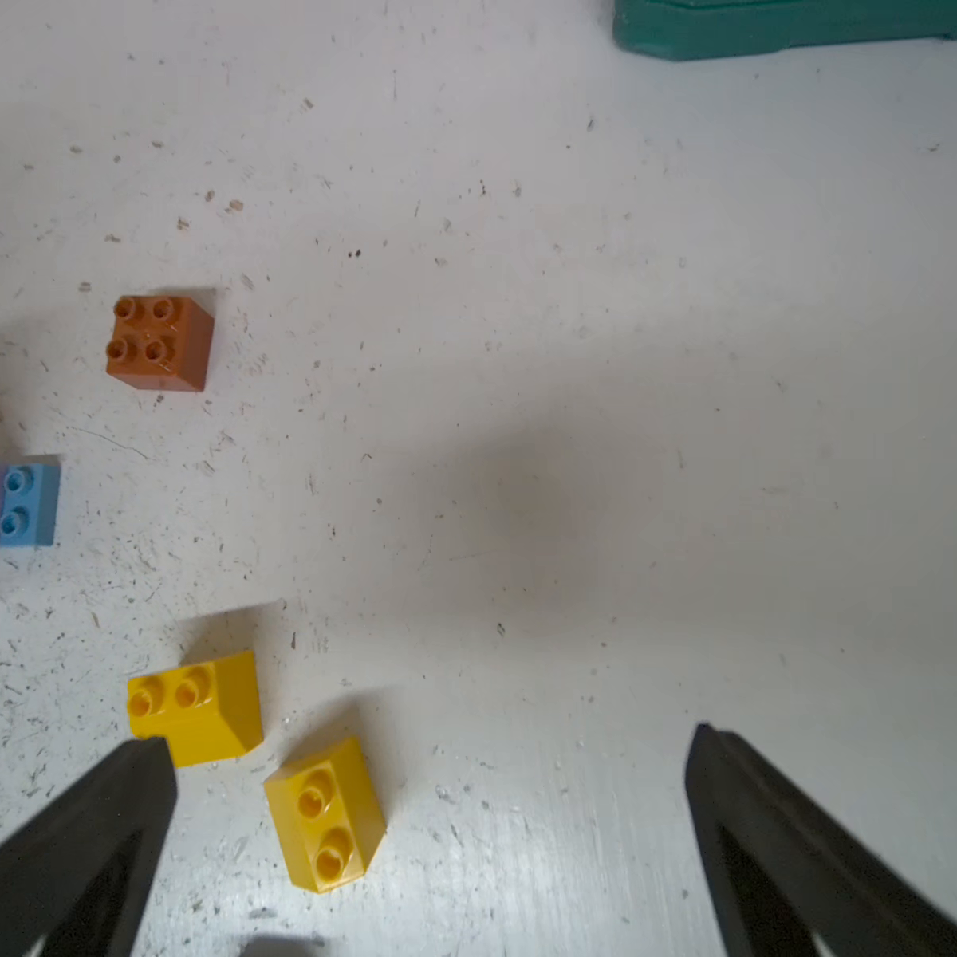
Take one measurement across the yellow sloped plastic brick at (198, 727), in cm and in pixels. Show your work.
True size ≈ 3.4 cm
Edges: (187, 666), (205, 761)
Apparent size = √((205 - 187)² + (761 - 666)²) = 97 px
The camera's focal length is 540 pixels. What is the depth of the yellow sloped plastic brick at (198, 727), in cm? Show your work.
Depth = focal length × true size / apparent size = 540 × 3.4 / 97 = 18.9 cm
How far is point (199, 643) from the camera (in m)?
0.210
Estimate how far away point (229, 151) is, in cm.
25.4
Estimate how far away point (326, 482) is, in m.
0.216
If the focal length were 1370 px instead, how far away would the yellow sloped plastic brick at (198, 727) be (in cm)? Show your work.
Depth = focal length × true size / apparent size = 1370 × 3.4 / 97 = 48.0 cm
